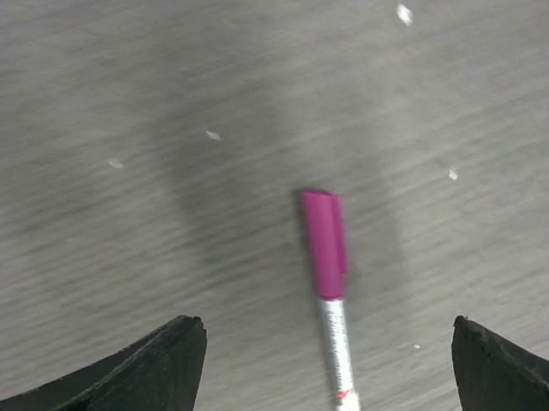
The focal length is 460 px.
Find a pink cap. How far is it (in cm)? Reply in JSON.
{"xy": [325, 223], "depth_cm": 17.3}
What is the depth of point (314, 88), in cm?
16.4
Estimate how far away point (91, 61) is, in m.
0.146
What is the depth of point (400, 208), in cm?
18.7
